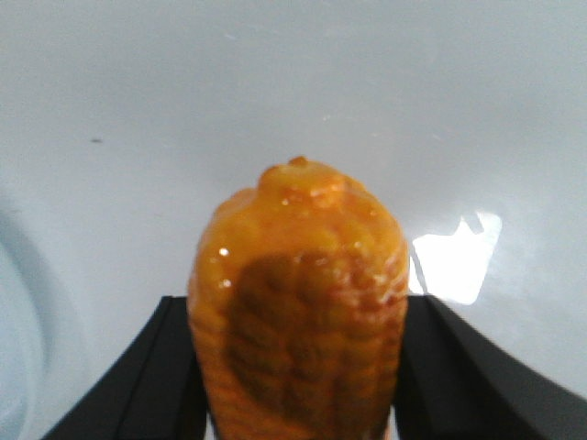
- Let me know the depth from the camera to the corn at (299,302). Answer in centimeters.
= 8
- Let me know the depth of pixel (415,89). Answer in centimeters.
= 14
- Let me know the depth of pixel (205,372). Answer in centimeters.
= 9
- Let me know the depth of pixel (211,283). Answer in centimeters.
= 8
